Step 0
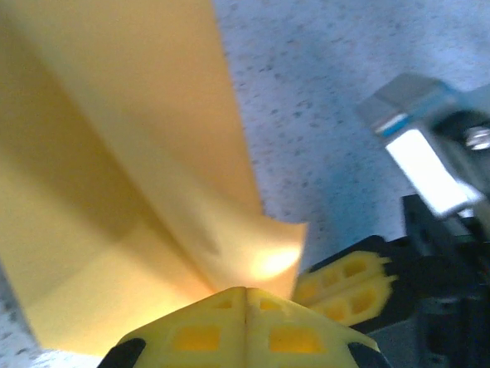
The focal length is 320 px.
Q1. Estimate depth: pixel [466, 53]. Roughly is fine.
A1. 27 cm

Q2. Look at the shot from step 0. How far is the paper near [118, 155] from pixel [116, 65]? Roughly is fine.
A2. 3 cm

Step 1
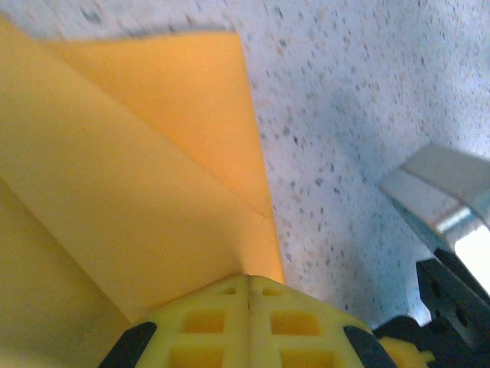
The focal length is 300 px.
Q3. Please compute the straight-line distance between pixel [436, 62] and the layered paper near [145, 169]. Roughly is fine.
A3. 19 cm

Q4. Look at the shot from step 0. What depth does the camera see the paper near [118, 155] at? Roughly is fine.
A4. 11 cm

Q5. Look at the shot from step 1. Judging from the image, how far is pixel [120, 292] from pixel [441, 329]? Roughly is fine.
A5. 12 cm

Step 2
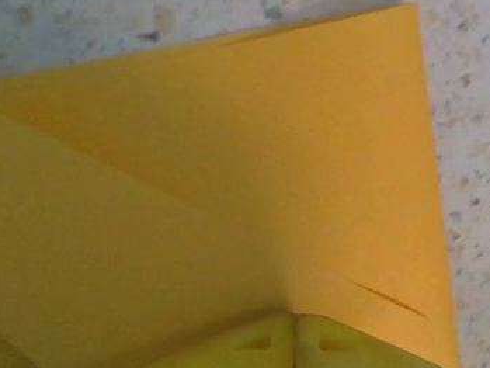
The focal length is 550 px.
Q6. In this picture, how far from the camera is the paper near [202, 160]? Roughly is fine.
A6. 8 cm

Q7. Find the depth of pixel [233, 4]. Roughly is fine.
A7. 8 cm

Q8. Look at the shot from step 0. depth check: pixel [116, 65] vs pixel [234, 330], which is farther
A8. pixel [116, 65]

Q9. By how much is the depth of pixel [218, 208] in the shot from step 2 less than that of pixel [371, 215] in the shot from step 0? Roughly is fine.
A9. 11 cm

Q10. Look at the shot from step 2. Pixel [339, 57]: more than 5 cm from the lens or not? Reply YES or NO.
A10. YES

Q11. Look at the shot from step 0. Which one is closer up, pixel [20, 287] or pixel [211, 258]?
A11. pixel [20, 287]

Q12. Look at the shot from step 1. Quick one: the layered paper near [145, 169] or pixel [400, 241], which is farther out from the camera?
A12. pixel [400, 241]

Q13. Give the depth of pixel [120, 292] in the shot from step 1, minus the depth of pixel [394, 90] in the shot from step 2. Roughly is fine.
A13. -2 cm

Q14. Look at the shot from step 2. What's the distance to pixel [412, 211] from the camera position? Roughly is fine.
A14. 10 cm

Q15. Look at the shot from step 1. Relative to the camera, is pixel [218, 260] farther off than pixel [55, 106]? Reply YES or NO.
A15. YES

